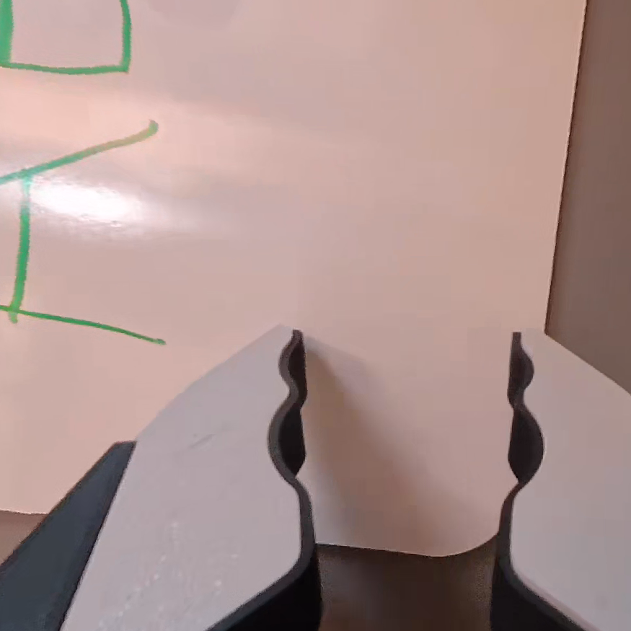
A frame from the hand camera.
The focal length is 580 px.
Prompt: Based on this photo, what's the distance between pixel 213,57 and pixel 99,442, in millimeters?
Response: 102

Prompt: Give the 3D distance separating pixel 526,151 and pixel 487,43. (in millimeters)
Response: 29

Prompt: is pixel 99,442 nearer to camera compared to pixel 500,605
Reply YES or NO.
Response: NO.

